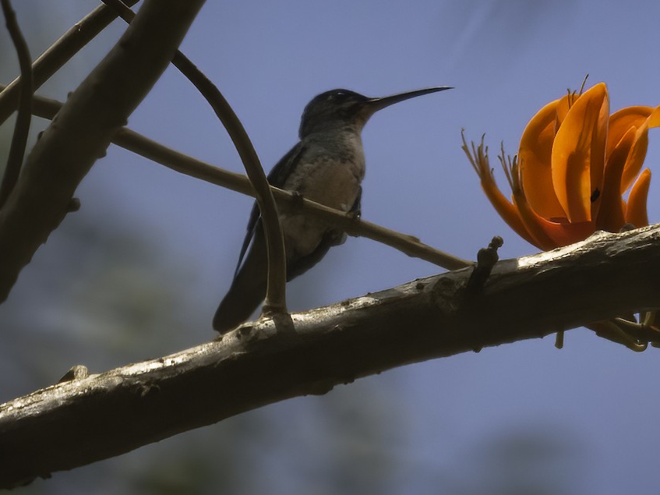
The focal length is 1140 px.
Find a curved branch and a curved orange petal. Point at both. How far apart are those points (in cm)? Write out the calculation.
Curved branch: at (236, 182), depth ≈ 37.0 cm
Curved orange petal: at (577, 153), depth ≈ 31.2 cm
Offset across the image ≈ 10.1 cm
Depth offset = 37.0 - 31.2 = 5.8 cm
Straight-line distance = √(offset across the image² + depth offset²) = √(10.1² + 5.8²) = 11.6 cm
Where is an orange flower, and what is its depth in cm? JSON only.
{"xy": [576, 169], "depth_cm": 31.2}
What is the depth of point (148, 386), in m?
0.288
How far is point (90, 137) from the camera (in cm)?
27.5
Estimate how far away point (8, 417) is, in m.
0.287
